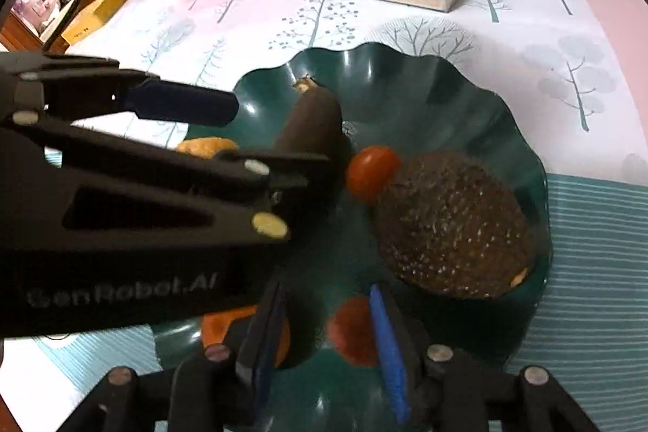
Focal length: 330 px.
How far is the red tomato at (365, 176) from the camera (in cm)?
16.8
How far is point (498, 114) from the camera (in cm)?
15.7
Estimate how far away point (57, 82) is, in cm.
7.8
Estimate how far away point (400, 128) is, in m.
0.191
